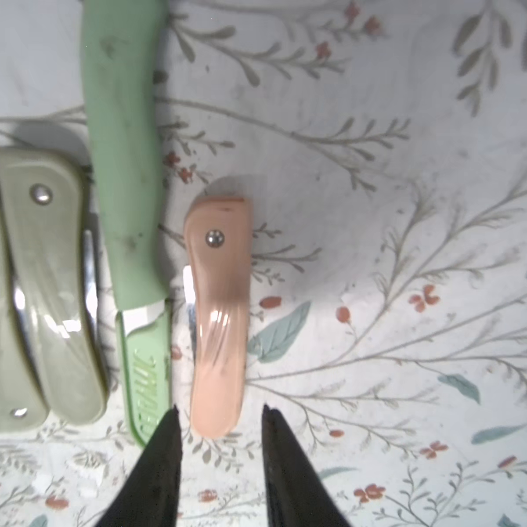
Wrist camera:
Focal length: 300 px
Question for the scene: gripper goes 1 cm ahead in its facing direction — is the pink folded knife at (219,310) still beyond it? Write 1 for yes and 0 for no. 1
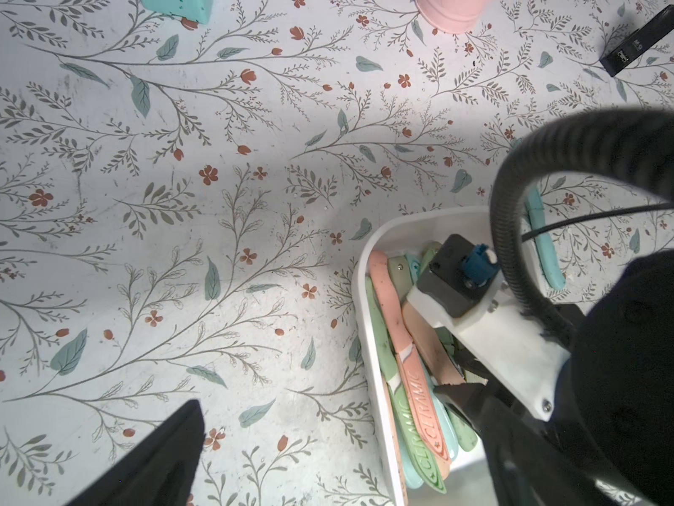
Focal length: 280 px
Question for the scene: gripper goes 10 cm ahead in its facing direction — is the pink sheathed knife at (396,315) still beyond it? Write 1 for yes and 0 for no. 1
